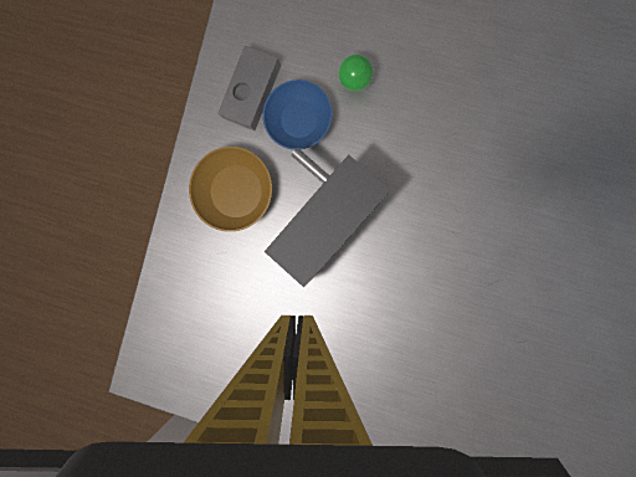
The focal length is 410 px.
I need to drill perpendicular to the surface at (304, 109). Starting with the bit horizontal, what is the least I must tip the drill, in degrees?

Around 89°

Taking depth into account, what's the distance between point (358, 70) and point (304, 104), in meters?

Around 0.082 m

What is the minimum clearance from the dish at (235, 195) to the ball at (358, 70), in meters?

Around 0.137 m

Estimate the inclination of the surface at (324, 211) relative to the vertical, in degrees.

Around 90°

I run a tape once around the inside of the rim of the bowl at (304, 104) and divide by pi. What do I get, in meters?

Around 0.083 m

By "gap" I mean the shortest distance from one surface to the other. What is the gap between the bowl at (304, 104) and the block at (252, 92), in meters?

Around 0.007 m

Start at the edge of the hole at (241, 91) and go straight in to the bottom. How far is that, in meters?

Around 0.008 m

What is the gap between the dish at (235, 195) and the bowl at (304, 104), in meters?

Around 0.028 m

